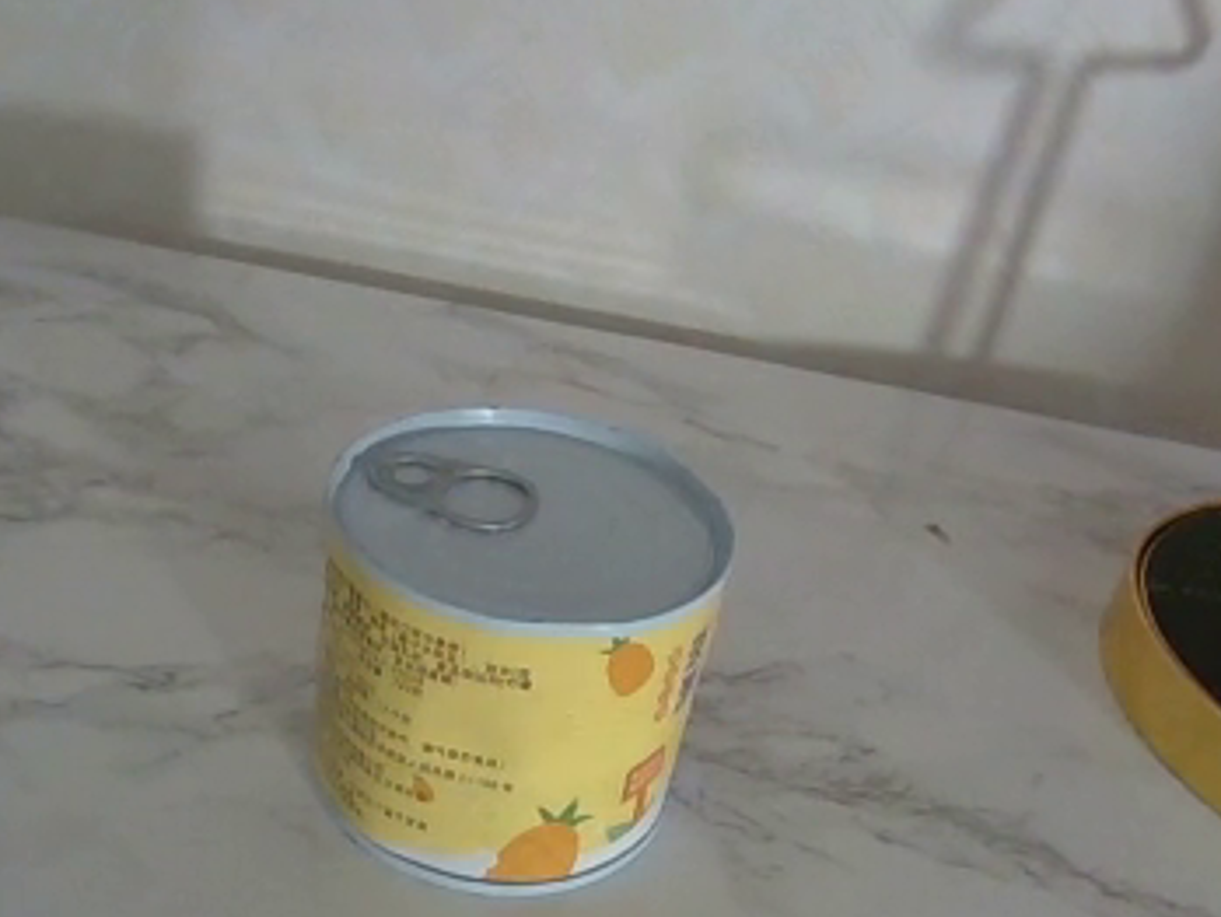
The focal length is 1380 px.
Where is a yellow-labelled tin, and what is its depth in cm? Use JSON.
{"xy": [519, 649], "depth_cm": 22.5}
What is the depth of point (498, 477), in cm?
26.0
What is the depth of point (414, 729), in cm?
24.0
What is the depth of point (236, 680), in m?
0.298
